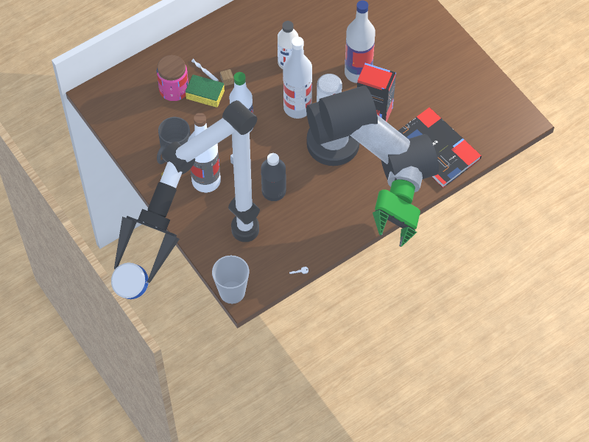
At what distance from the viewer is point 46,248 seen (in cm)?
425.5

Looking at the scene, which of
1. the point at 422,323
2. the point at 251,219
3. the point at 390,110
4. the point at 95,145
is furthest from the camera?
the point at 422,323

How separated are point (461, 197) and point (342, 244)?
1194mm

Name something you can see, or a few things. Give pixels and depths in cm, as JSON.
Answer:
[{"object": "cup", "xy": [230, 278], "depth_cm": 382.6}, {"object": "jar", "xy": [172, 77], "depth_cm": 401.2}]

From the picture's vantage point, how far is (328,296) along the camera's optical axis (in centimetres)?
482.4

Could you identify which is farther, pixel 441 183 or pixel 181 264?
pixel 181 264

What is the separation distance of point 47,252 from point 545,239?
1655mm

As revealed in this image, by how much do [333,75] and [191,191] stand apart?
486 mm

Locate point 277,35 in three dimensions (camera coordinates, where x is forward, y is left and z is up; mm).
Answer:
(4067, 45, 499)

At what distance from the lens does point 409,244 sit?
4.915 m

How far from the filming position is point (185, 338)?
4.753m

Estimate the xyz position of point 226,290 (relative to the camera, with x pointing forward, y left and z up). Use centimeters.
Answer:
(372.4, 16.8, -17.2)

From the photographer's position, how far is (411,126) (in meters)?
4.048

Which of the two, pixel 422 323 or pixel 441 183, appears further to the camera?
pixel 422 323

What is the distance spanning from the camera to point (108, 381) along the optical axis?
4.592 meters

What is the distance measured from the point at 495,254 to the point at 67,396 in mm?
1440

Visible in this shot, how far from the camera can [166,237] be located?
3.579 m

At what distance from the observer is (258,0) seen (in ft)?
14.025
